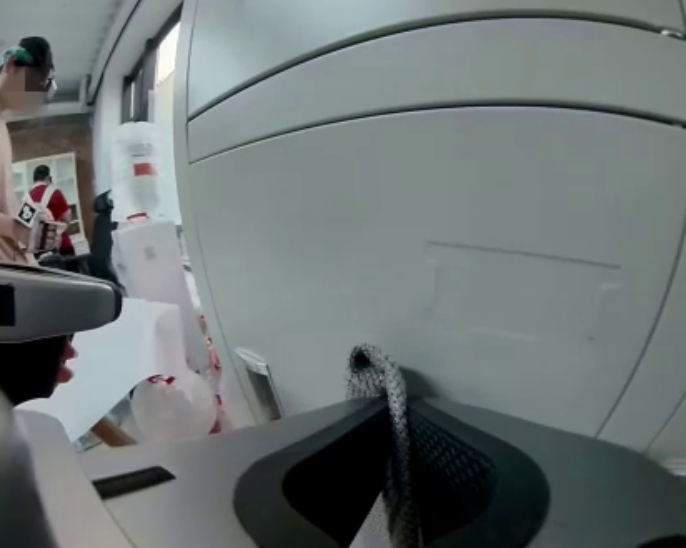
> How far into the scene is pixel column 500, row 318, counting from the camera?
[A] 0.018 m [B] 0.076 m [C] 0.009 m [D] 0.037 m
[B]
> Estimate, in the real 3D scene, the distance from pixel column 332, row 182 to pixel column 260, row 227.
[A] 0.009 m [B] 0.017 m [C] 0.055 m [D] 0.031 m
[C]
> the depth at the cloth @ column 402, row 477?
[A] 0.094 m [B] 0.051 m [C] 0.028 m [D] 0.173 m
[A]
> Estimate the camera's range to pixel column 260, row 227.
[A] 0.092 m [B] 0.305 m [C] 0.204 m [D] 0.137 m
[D]
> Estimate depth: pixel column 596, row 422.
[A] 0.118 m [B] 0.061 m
[B]
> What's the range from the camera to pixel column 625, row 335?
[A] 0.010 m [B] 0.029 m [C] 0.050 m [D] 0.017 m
[C]
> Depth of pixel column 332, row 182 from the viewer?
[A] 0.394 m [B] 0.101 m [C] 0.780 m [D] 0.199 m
[B]
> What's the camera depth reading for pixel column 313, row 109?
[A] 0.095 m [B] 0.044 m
[A]
